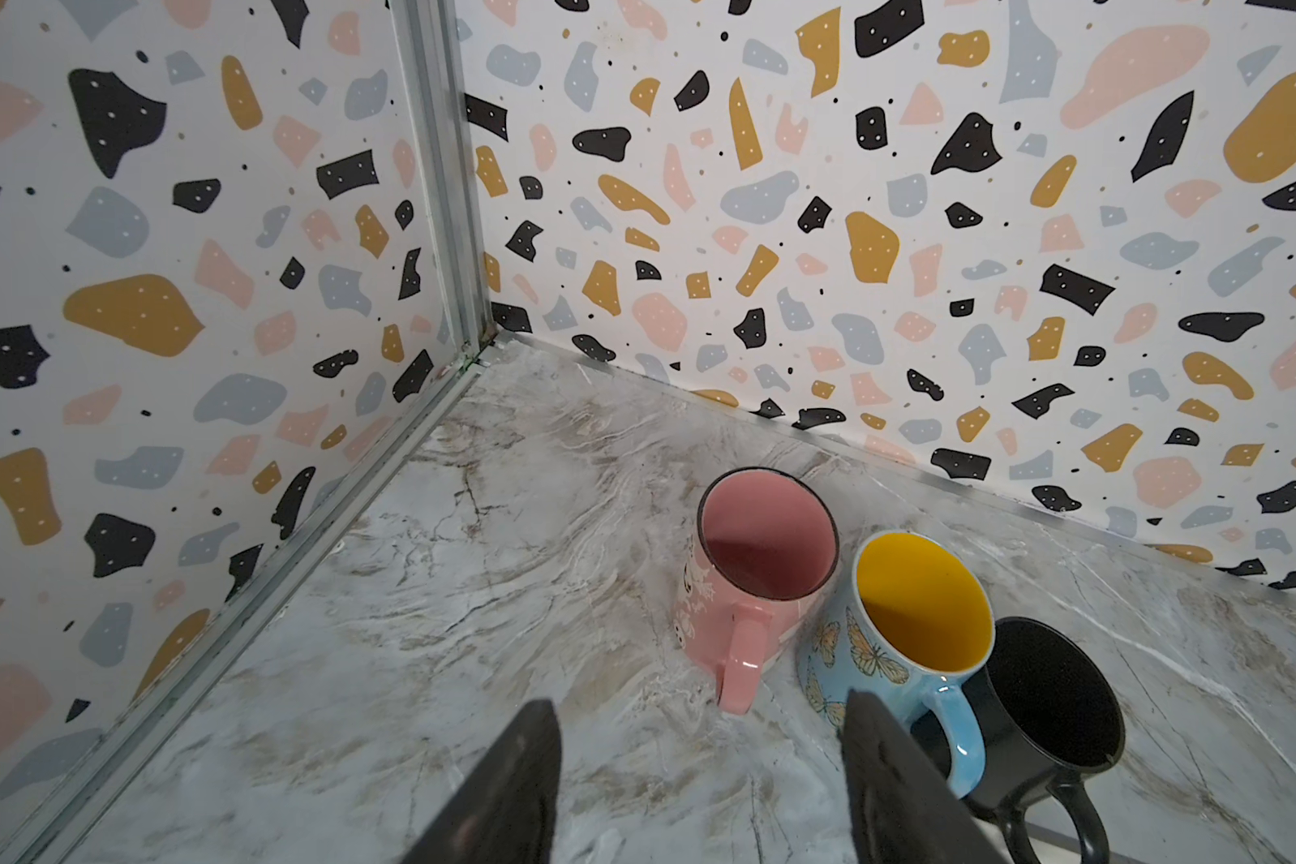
Suppose the image is a map with north at the bottom. Is the pink mug at pixel column 764, row 547 north of the black mug at pixel column 1040, row 695? no
Which side edge of the image is the black mug at pixel column 1040, row 695 not nearer to than the pink mug at pixel column 764, row 547, left or right? left
If the black mug at pixel column 1040, row 695 slid steadily leftward across the picture while the pink mug at pixel column 764, row 547 stayed put, would their side-to-side gap shrink at first? yes
